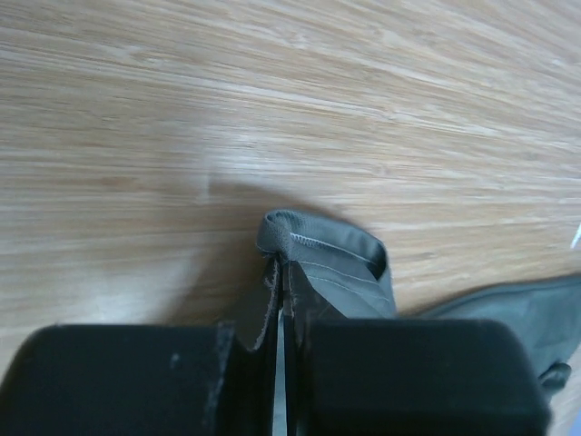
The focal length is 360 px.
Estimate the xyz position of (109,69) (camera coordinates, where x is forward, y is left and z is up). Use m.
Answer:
(0.117, 0.061, 0.050)

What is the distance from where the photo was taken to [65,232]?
0.13 m

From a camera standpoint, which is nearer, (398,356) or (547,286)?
(398,356)

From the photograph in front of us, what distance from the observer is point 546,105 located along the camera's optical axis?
0.808 feet

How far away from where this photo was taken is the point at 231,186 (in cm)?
15.3

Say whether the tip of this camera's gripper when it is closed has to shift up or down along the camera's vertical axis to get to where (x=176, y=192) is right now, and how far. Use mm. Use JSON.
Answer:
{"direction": "up", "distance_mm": 29}

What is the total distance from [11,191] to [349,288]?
160 millimetres

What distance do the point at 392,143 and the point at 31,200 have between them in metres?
0.16

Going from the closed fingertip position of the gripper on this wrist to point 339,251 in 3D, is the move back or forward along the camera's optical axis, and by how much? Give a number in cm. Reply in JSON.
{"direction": "forward", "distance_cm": 4.4}

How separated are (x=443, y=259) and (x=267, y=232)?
0.15 metres

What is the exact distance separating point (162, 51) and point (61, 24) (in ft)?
0.10

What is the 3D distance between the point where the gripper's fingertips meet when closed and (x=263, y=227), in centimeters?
2.0

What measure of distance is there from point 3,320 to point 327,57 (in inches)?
6.40

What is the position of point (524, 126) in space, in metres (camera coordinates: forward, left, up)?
(0.242, -0.160, 0.064)

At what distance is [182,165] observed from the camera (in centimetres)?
14.0

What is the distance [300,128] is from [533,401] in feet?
0.47

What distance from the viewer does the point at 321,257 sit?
0.19m

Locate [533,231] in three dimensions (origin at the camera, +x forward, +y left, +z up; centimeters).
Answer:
(30.0, -20.6, -1.0)

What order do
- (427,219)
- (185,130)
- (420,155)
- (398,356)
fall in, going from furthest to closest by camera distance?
(427,219) > (420,155) > (185,130) > (398,356)

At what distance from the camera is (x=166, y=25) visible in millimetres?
121

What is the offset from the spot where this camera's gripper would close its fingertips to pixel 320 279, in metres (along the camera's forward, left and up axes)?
(0.040, -0.019, -0.013)

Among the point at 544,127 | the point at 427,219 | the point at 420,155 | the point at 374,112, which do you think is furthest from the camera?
the point at 544,127

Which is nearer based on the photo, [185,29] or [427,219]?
[185,29]

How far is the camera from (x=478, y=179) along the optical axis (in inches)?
9.33

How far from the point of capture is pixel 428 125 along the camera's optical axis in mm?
197

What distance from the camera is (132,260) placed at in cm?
14.3
